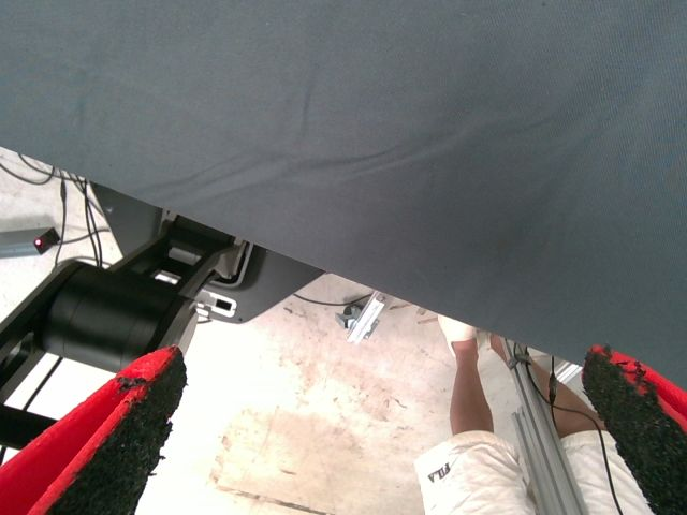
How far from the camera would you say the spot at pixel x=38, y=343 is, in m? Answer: Around 0.493 metres.
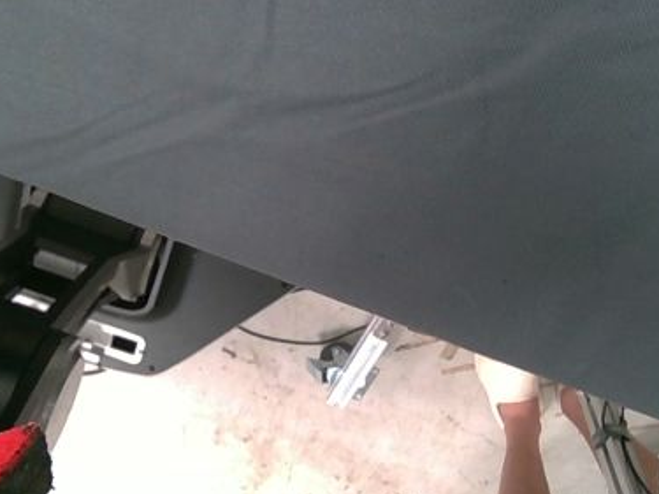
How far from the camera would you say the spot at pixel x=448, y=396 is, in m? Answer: Around 1.444 metres.
